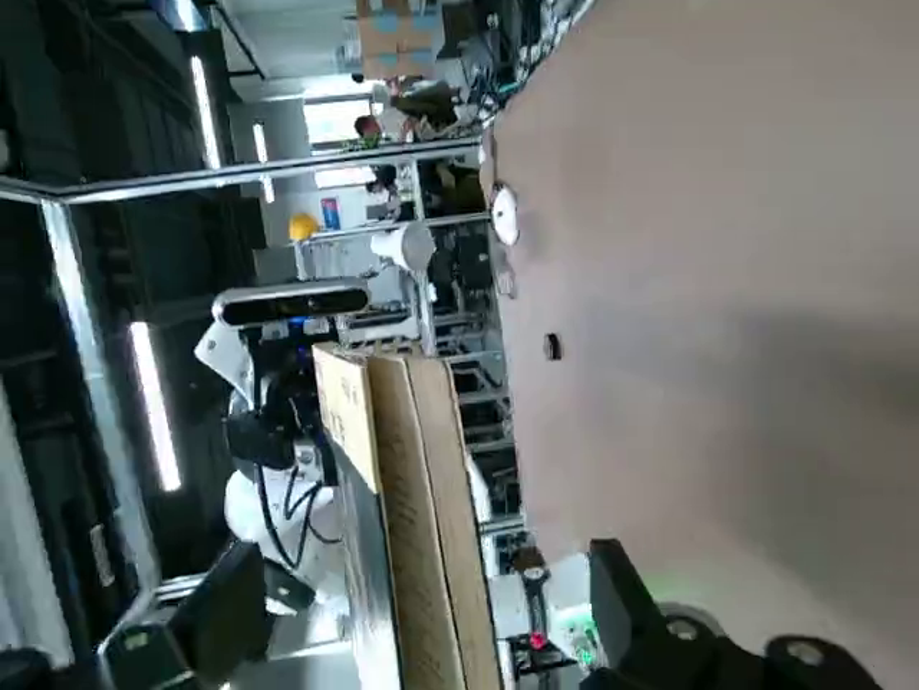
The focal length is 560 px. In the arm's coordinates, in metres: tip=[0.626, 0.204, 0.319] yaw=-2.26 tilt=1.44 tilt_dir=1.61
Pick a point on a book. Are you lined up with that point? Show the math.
Book: at (398, 503)
Going straight down, the gripper lands: right of the picture
Offset right in the picture ≈ -0.049 m
Offset up in the picture ≈ -0.071 m
Picture right, in the arm's axes = (cos(yaw), sin(yaw)) = (cos(-2.26), sin(-2.26)) = (-0.636, -0.772)
Picture up, in the arm's axes = (-sin(yaw), cos(yaw)) = (0.772, -0.636)
Move = offset right × picture right + offset up × picture up = -0.049 × (-0.636, -0.772) + (-0.071) × (0.772, -0.636) = (-0.024, 0.083) m
Target = tip + move = (0.626, 0.204) + (-0.024, 0.083) = (0.602, 0.287) m
Distance to move = √((-0.024)² + 0.083²) = 0.086 m
Lined up (within 0.02 m)? 0.086 ≥ 0.02, so no
